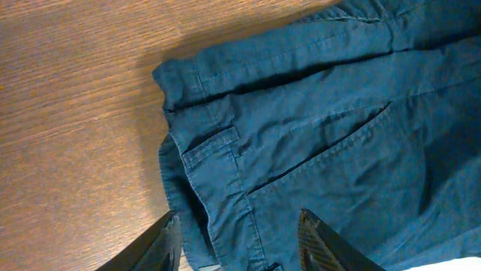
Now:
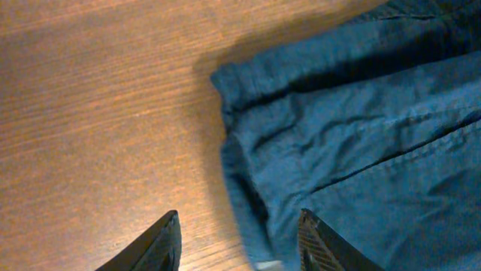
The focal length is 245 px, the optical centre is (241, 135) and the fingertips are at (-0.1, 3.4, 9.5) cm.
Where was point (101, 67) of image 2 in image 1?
[52, 69]
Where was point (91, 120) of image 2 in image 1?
[46, 125]
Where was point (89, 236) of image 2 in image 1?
[52, 247]
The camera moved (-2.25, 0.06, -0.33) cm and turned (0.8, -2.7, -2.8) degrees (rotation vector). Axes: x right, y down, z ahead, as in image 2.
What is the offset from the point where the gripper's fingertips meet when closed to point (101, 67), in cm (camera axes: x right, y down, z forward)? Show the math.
Same point in image 1: (52, 69)
Lens distortion: small
With the camera's turn undone = (52, 69) rotated by (-0.8, 2.7, 2.8) degrees = (74, 66)
Disparity in x = 74 - 101 = -27 px
Pixels from centre = 74 - 241 = -167 px
Depth = (focal length * move right - pixels from centre * move ahead) / disparity = (245 * (-2.25) - (-167) * (-0.33)) / (-27) = (-551.25 - 55.11) / (-27) = -606.36 / (-27) = 22.5 cm
Right of the camera ≈ -13.1 cm
Down from the camera ≈ -6.3 cm
From the fingertips = (right, down, depth) - fingertips = (-13.1, -6.3, 22.5) - (-0.1, 3.4, 9.5) = (-13.0, -9.7, 13.0) cm
Between the fingers? no
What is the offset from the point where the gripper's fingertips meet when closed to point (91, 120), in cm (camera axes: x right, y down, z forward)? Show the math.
Same point in image 1: (46, 125)
Lens distortion: small
With the camera's turn undone = (46, 125) rotated by (-0.8, 2.7, 2.8) degrees = (65, 120)
Disparity in x = 65 - 91 = -26 px
Pixels from centre = 65 - 241 = -176 px
Depth = (focal length * move right - pixels from centre * move ahead) / disparity = (245 * (-2.25) - (-176) * (-0.33)) / (-26) = (-551.25 - 58.08) / (-26) = -609.33 / (-26) = 23.4 cm
Right of the camera ≈ -14.5 cm
Down from the camera ≈ -1.5 cm
From the fingertips = (right, down, depth) - fingertips = (-14.5, -1.5, 23.4) - (-0.1, 3.4, 9.5) = (-14.4, -4.9, 13.9) cm
Between the fingers? no
